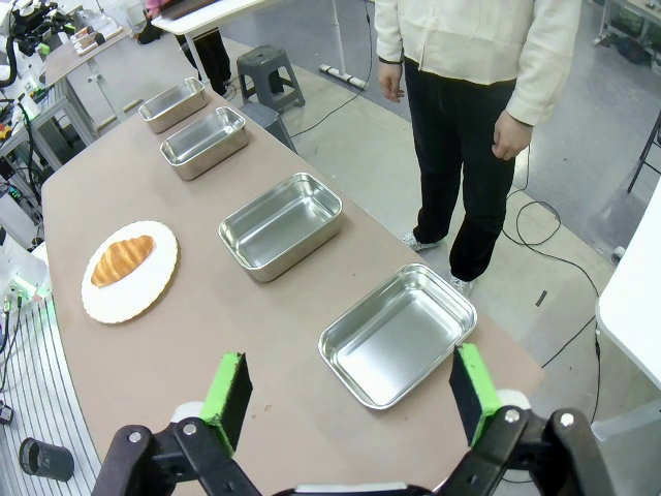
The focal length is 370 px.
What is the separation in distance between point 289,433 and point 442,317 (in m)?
0.257

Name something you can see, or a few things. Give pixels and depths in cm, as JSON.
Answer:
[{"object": "bread", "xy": [122, 259], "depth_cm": 61.5}]

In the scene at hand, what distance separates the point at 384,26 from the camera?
839mm

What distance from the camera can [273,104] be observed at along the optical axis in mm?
2257

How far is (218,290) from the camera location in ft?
1.916

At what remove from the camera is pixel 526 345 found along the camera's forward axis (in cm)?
130.3

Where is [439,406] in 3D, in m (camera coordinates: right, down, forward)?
(0.138, 0.192, 0.435)

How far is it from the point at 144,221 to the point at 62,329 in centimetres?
27.7

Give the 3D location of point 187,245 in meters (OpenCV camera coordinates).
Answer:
(-0.263, -0.019, 0.648)

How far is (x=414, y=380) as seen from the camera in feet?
1.388

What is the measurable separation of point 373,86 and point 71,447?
2641mm

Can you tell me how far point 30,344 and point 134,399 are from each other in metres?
0.567

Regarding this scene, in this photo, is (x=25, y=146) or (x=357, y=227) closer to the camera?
(x=357, y=227)

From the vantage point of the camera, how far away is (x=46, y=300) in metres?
0.808

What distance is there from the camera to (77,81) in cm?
365.4

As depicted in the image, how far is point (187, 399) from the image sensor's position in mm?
486

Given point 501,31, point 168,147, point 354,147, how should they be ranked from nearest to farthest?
point 501,31 < point 168,147 < point 354,147

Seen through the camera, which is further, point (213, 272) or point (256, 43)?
point (256, 43)
